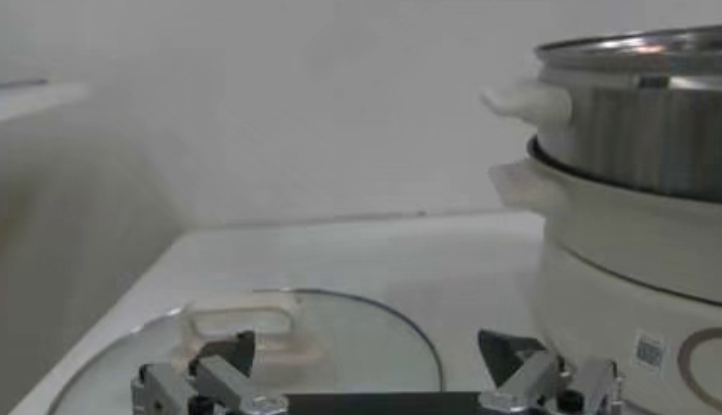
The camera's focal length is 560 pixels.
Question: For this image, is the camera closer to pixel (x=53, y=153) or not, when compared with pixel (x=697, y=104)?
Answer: No.

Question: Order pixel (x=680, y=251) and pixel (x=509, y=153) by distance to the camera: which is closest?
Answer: Pixel (x=680, y=251).

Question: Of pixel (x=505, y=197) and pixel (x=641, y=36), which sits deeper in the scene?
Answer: Pixel (x=641, y=36).

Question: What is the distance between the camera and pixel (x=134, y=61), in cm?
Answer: 69.5 cm.

